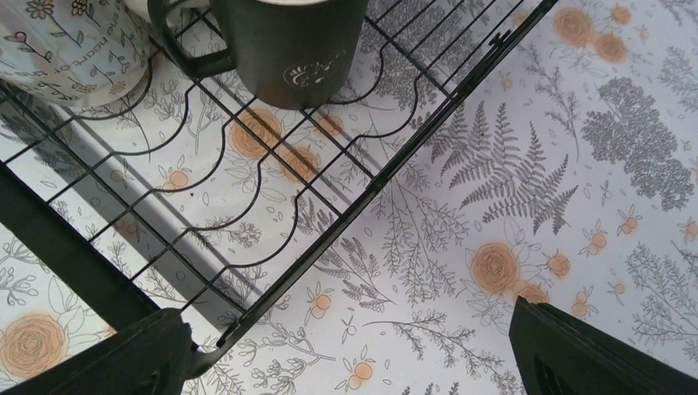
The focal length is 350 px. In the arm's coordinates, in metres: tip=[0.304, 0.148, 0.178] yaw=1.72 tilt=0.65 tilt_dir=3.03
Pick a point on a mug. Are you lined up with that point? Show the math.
Mug: pixel (291, 37)
Where the gripper would land if lowered vertically: (316, 289)
Error right in the picture ≈ -0.021 m
Error up in the picture ≈ 0.121 m
Picture right, in the arm's axes = (cos(yaw), sin(yaw)) = (cos(1.72), sin(1.72)) = (-0.149, 0.989)
Picture up, in the arm's axes = (-sin(yaw), cos(yaw)) = (-0.989, -0.149)
Move = error right * picture right + error up * picture up = -0.021 * (-0.149, 0.989) + 0.121 * (-0.989, -0.149) = (-0.117, -0.039) m
Goal = tip + move = (0.304, 0.148) + (-0.117, -0.039) = (0.187, 0.109) m
Distance to move = sqrt((-0.117)^2 + (-0.039)^2) = 0.123 m
Lined up (within 0.02 m)? 0.123 >= 0.02, so no
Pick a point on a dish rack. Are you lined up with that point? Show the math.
Dish rack: pixel (100, 283)
Where the gripper would land if lowered vertically: (316, 289)
Error right in the picture ≈ -0.124 m
Error up in the picture ≈ 0.008 m
Picture right, in the arm's axes = (cos(yaw), sin(yaw)) = (cos(1.72), sin(1.72)) = (-0.149, 0.989)
Picture up, in the arm's axes = (-sin(yaw), cos(yaw)) = (-0.989, -0.149)
Move = error right * picture right + error up * picture up = -0.124 * (-0.149, 0.989) + 0.008 * (-0.989, -0.149) = (0.011, -0.124) m
Goal = tip + move = (0.304, 0.148) + (0.011, -0.124) = (0.315, 0.024) m
Distance to move = sqrt(0.011^2 + (-0.124)^2) = 0.124 m
Lined up (within 0.02 m)? 0.124 >= 0.02, so no
